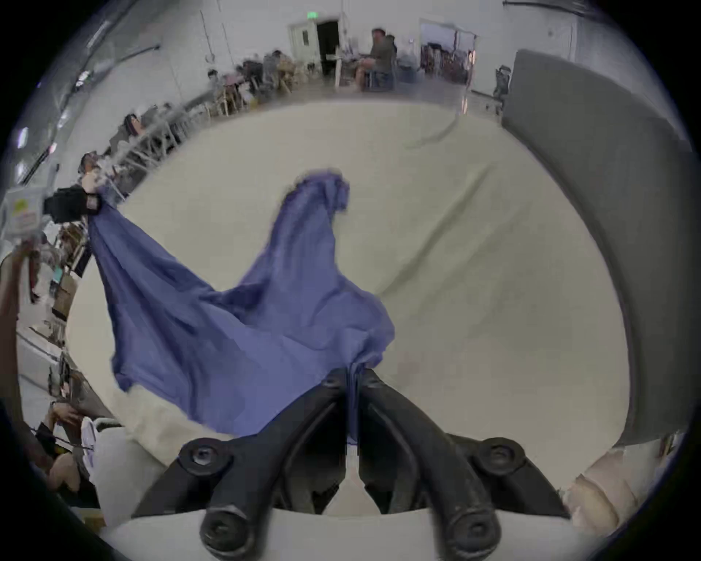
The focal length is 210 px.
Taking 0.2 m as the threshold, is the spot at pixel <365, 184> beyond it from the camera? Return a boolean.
True
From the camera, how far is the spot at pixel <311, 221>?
Around 0.354 m
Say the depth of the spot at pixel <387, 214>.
Around 0.361 m
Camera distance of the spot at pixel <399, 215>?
Around 0.358 m
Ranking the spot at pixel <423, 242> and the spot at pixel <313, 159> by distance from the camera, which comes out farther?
The spot at pixel <313, 159>
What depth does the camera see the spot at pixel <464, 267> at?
Around 0.299 m
